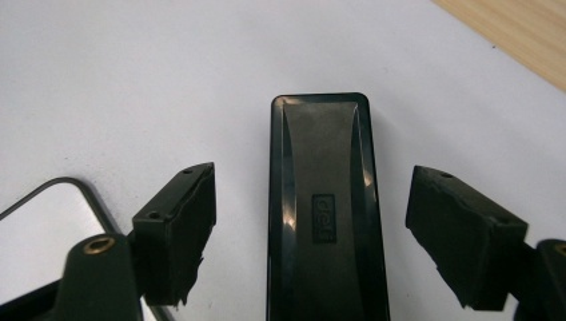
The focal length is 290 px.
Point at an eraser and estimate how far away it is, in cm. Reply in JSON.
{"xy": [326, 214], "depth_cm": 12.5}
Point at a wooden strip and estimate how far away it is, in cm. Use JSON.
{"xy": [514, 40], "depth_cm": 19.2}
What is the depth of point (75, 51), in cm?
20.6
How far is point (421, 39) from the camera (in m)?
0.183
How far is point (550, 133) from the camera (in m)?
0.156
